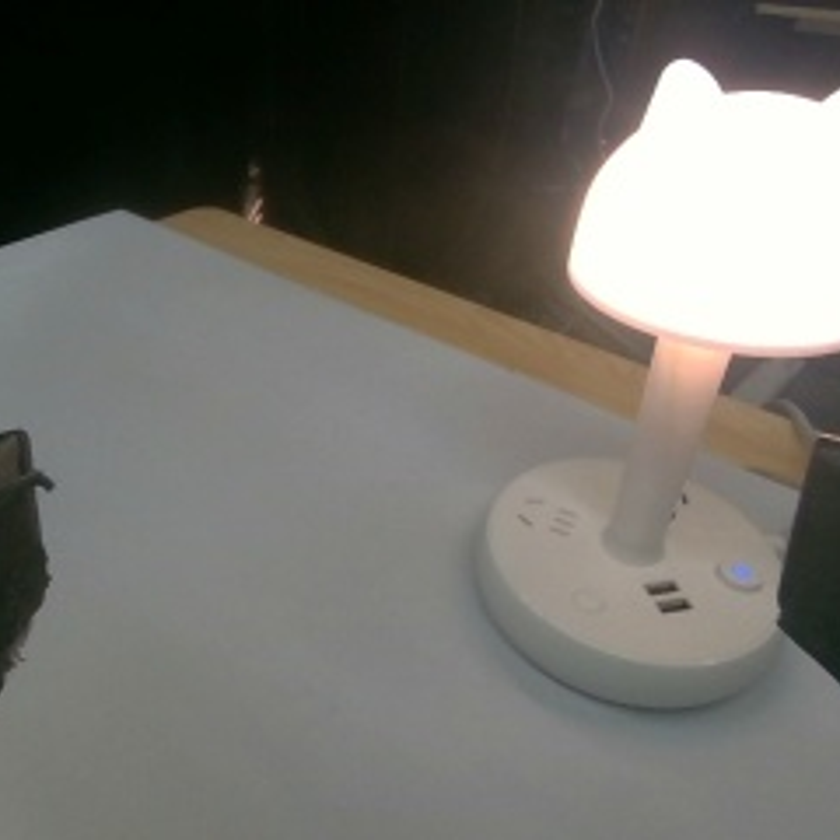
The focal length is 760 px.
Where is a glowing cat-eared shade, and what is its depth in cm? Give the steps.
Pixel: (743, 215)
Edges: (731, 349), (748, 91)
Apparent span = √((748 - 731)² + (349 - 91)²) = 259 px
Actual span ≈ 6.9 cm
Depth = focal length × actual span / apparent span = 760 × 6.9 / 259 = 20.2 cm
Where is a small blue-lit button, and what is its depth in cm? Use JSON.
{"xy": [743, 579], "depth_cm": 28.5}
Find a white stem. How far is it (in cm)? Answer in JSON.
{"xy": [684, 376], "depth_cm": 24.3}
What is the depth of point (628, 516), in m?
0.287
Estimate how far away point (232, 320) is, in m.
0.510
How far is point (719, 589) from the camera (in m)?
0.283
